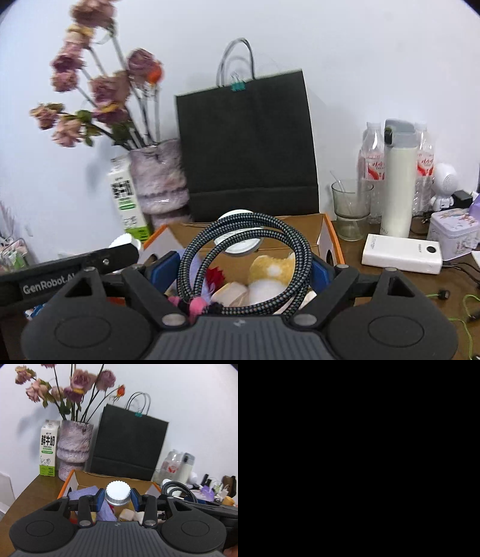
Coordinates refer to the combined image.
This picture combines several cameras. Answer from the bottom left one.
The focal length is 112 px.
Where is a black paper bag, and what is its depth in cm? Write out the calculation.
Pixel: (129, 443)
Edges: (120, 477), (135, 415)
Size in the image = sqrt((135 - 120)**2 + (477 - 415)**2) = 64 px
Actual size ~ 24.6 cm
Distance = focal length * actual size / size in the image = 112 * 24.6 / 64 = 43.1 cm
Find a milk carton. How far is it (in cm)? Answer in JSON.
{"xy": [48, 448], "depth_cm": 37.6}
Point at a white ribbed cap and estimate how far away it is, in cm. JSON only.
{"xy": [118, 490], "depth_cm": 15.1}
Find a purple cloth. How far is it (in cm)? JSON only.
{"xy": [89, 491], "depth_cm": 32.2}
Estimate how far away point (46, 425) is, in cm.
35.3
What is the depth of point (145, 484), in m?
0.450
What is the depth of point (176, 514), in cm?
6.4
